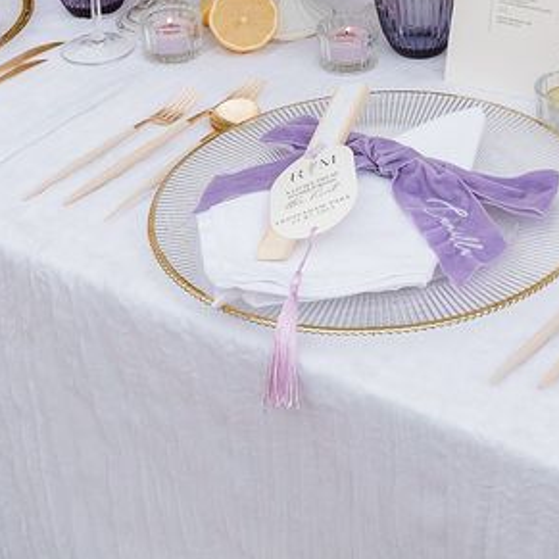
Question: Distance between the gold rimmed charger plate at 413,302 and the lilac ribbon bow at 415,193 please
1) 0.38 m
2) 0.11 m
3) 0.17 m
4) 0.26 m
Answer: 2

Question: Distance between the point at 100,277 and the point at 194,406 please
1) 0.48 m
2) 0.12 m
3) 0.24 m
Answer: 2

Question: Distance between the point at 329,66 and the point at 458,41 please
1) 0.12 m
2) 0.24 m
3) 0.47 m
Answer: 1

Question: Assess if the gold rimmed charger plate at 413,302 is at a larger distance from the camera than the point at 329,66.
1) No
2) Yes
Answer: 1

